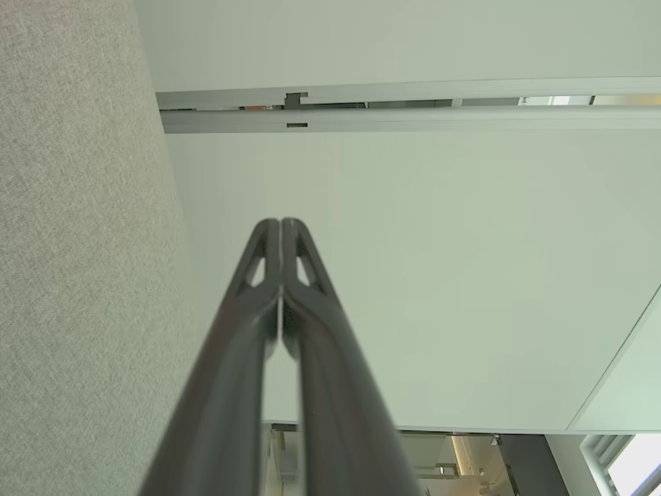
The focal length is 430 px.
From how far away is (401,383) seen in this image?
44.21 inches

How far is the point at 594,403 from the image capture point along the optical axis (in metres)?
1.17

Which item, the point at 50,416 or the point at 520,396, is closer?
the point at 50,416

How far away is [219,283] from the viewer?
2.947 feet

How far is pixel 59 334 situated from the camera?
0.21 meters

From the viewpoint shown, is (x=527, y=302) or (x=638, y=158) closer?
(x=638, y=158)

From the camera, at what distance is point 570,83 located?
0.67 meters

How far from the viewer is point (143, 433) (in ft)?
1.05

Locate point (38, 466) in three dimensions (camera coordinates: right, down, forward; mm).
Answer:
(-145, 110, 198)

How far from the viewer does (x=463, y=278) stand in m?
0.91

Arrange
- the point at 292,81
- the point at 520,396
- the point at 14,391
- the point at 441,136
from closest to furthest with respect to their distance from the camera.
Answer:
the point at 14,391 → the point at 292,81 → the point at 441,136 → the point at 520,396

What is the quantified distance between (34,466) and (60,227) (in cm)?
12.0

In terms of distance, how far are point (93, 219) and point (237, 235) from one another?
58.2 cm

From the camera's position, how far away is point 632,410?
118.9 cm

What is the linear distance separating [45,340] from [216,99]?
0.53m

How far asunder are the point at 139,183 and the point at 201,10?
1.263ft

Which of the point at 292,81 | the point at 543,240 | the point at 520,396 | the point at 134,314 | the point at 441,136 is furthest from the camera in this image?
the point at 520,396

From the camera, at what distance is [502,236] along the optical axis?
84.2 cm

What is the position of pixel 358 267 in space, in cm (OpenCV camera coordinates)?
(5.5, 3.8, 88.2)

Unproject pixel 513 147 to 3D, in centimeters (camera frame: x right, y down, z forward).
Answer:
(30.0, -16.8, 72.8)

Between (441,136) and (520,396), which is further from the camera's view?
(520,396)

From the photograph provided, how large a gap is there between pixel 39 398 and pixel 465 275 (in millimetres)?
816

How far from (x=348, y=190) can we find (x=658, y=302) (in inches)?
27.34
